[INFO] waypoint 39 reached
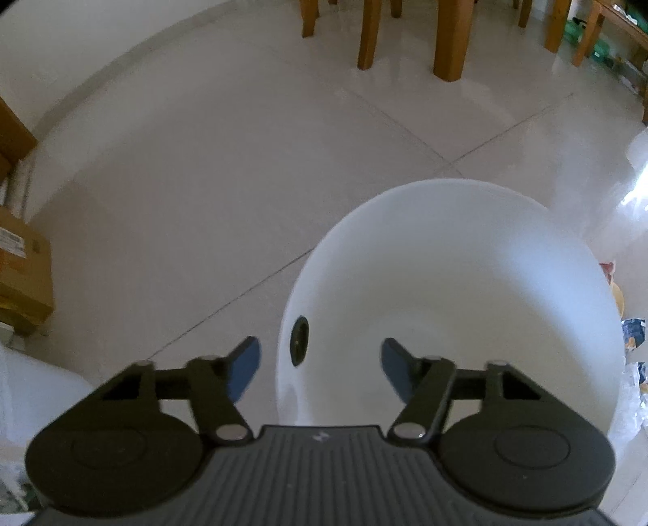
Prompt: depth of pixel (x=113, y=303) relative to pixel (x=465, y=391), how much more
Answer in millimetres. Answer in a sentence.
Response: Pixel (x=113, y=303) is 436 millimeters farther back.

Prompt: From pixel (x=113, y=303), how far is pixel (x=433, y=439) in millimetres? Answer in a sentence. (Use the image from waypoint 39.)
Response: I'd say 657 millimeters.

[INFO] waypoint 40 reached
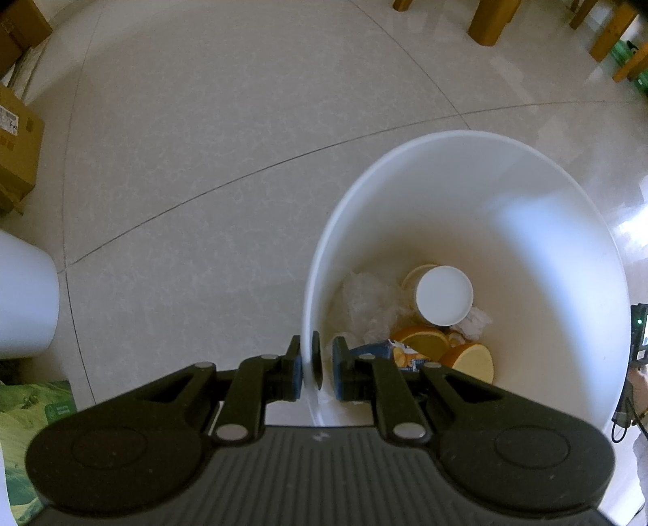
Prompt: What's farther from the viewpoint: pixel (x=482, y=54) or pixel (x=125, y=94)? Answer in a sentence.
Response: Pixel (x=482, y=54) sits farther back.

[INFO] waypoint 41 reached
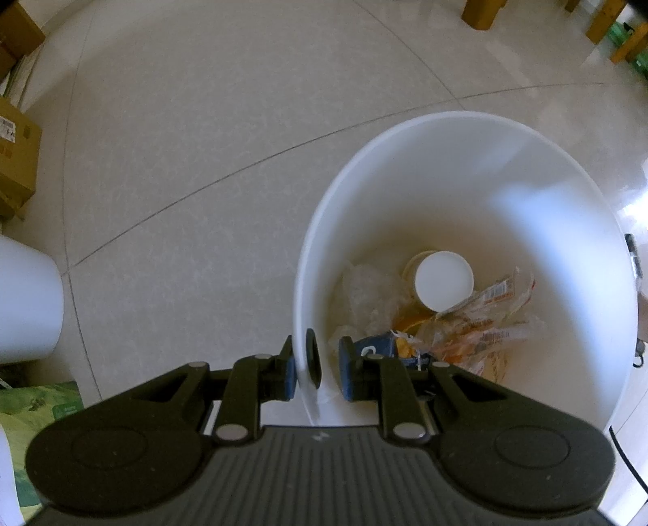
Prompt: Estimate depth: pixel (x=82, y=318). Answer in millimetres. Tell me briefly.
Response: Looks like 393 millimeters.

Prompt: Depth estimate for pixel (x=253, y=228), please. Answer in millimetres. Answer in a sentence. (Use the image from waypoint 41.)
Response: I'd say 424 millimeters.

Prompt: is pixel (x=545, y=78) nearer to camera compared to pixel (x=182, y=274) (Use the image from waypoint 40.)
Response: No.

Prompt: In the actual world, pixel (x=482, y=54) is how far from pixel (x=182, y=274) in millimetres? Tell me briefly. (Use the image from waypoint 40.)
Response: About 850 millimeters apart.

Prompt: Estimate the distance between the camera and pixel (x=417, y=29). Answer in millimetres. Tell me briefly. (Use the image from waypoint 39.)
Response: About 890 millimeters from the camera.

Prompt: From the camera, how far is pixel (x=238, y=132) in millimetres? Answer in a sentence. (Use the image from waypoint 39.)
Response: It's about 677 millimeters away.

